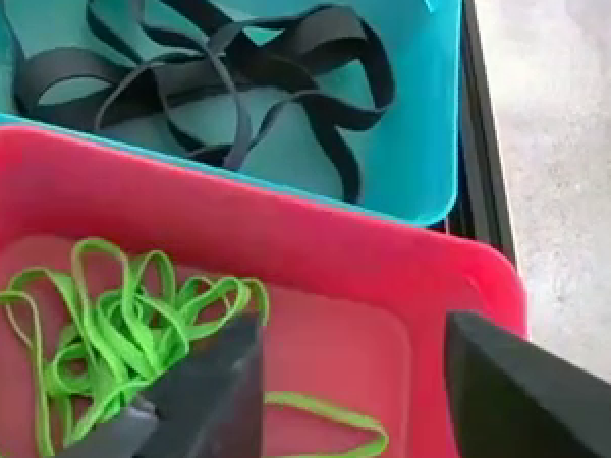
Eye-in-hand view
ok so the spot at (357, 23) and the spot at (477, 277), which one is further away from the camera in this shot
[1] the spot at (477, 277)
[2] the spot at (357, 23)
2
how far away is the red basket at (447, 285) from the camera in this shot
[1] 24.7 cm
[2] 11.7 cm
1
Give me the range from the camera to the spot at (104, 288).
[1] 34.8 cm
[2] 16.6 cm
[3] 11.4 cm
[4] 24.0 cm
4
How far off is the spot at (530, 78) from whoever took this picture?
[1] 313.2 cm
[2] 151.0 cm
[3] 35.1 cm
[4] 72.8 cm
2
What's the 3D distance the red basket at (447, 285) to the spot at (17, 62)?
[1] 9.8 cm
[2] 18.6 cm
2
